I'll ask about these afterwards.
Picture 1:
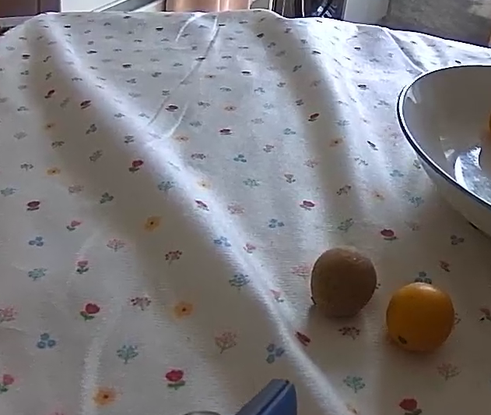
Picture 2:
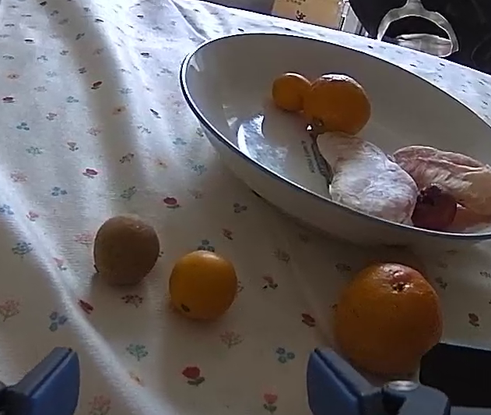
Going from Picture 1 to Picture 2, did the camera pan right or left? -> right
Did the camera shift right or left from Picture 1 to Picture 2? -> right
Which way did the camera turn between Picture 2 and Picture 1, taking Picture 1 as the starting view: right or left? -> right
